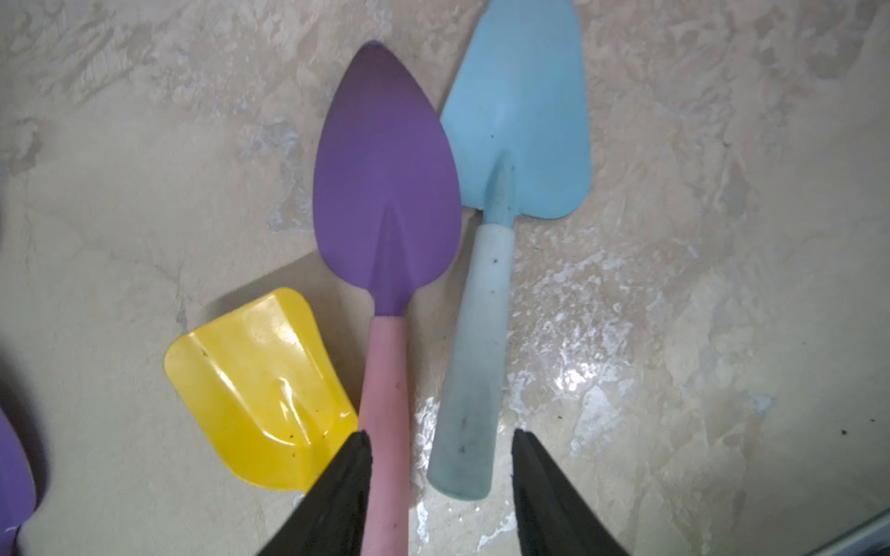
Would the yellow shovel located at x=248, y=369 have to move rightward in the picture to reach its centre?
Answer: Yes.
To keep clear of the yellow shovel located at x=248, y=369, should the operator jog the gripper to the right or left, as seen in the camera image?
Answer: Right.
